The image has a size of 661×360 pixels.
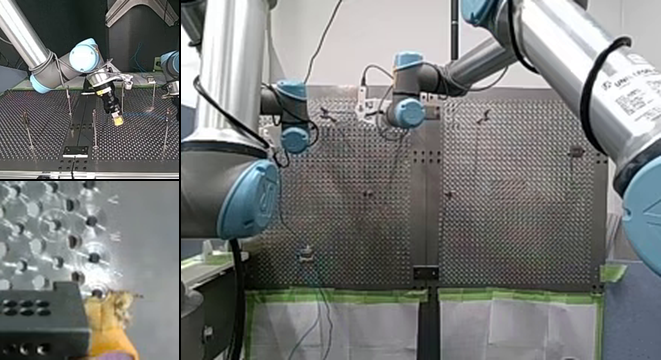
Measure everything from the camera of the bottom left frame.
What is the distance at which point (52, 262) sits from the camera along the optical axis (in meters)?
0.294

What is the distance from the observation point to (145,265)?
1.015ft

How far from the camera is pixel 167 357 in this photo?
31.6 cm

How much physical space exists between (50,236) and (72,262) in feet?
0.064

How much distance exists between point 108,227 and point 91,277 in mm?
30

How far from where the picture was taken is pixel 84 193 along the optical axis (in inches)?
11.67

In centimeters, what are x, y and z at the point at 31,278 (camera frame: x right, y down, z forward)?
(-3.2, 0.5, 29.1)

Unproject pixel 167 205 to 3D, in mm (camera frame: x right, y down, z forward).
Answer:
(44, -37, 311)

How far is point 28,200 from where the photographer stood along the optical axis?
0.288 metres

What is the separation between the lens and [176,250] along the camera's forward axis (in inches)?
12.37

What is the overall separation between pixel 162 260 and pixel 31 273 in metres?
0.078

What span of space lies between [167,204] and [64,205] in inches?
2.40

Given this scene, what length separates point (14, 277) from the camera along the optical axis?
11.33 inches

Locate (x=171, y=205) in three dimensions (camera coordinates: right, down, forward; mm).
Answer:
(46, -37, 312)

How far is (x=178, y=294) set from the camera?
31.6cm

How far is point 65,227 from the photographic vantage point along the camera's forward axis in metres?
0.295

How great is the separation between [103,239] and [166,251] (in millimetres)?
38
